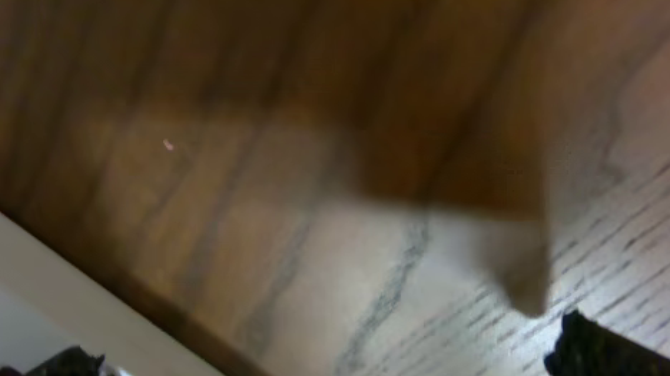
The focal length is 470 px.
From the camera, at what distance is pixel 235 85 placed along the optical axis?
0.303ft

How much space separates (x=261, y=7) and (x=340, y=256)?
55 mm

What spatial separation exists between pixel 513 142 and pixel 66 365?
0.312 feet

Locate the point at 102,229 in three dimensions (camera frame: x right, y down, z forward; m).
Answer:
(-0.055, 0.010, 0.107)

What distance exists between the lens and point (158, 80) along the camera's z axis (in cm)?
9.3

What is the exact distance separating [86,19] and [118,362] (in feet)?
0.236

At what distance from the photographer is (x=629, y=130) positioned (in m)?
0.091

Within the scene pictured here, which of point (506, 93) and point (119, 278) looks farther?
point (119, 278)

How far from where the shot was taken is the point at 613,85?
0.088 metres

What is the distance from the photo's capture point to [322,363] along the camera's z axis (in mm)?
117

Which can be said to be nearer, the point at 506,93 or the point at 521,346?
the point at 506,93

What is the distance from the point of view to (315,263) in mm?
106

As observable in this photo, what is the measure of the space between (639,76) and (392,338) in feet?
0.243

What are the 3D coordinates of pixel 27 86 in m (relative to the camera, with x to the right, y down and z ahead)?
(-0.065, -0.022, 0.095)

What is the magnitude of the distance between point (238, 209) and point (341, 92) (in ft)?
0.113

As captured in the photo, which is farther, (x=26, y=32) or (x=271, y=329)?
(x=271, y=329)

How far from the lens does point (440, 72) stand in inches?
3.52

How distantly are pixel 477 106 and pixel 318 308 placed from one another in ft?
0.189

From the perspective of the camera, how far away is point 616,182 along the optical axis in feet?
0.312

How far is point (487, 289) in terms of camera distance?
106 millimetres

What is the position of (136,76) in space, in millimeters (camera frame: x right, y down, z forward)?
(-41, -23, 93)
